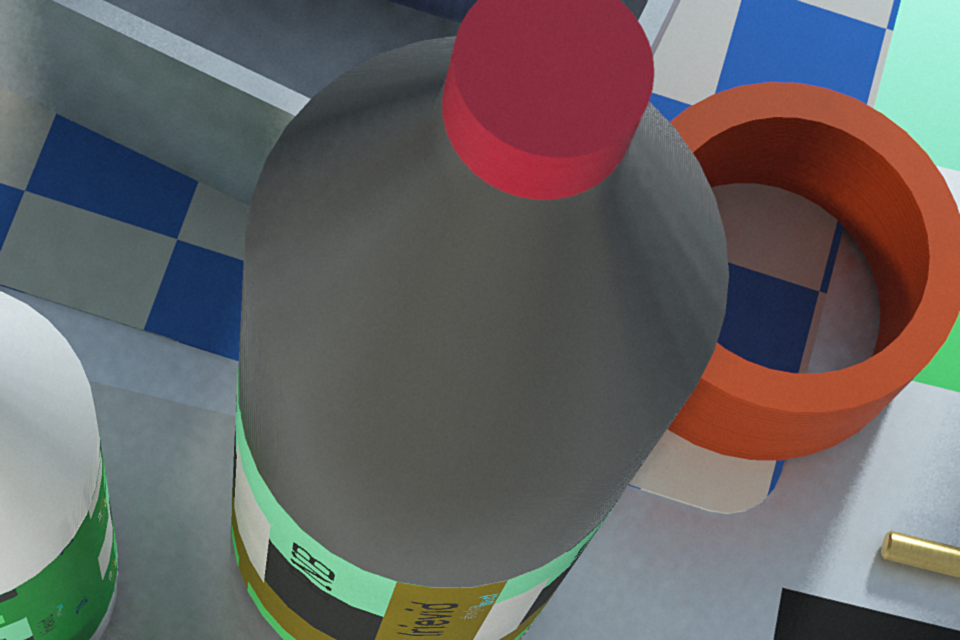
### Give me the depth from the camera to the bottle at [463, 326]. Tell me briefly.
About 14.2 inches from the camera.

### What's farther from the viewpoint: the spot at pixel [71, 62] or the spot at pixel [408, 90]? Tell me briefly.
The spot at pixel [71, 62] is deeper.

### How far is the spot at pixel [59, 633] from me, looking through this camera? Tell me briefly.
Depth: 21.6 inches.

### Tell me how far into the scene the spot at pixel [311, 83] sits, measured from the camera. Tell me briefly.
Maybe 25.9 inches.

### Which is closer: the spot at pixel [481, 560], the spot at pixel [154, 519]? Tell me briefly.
The spot at pixel [481, 560] is the nearer one.

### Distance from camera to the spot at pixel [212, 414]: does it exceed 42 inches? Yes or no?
no

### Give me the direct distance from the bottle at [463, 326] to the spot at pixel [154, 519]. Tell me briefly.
10.8 inches

